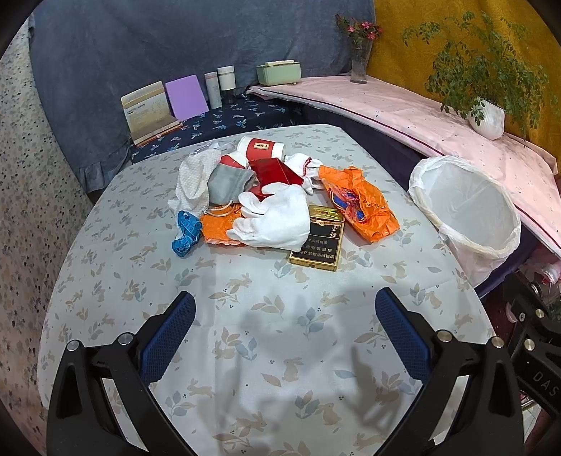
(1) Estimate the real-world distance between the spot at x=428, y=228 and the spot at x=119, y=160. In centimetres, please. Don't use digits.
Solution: one hundred eleven centimetres
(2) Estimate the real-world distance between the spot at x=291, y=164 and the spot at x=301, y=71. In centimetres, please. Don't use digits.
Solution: one hundred two centimetres
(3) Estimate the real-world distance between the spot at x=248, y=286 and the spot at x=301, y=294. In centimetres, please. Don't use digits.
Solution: six centimetres
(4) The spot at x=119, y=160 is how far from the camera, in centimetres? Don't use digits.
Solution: seventy-seven centimetres
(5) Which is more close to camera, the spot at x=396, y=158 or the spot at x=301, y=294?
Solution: the spot at x=301, y=294
